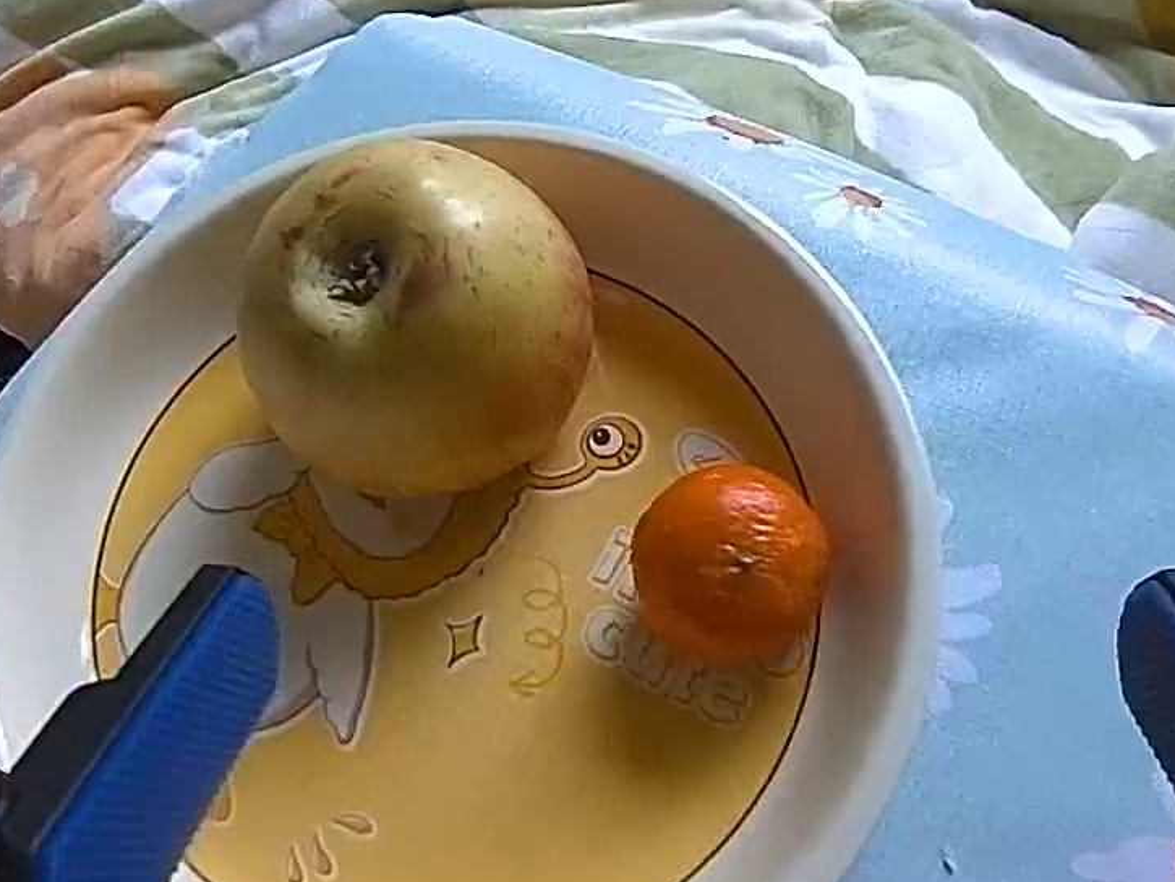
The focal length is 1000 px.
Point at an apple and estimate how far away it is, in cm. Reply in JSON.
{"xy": [414, 315], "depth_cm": 16.5}
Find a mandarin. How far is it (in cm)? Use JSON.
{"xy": [730, 561], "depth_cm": 16.7}
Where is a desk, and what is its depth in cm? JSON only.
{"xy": [1098, 487], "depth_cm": 20.7}
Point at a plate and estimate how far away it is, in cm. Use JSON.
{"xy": [41, 487], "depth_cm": 18.7}
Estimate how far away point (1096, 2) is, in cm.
54.0
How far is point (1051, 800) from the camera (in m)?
0.171
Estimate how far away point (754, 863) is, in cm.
14.8
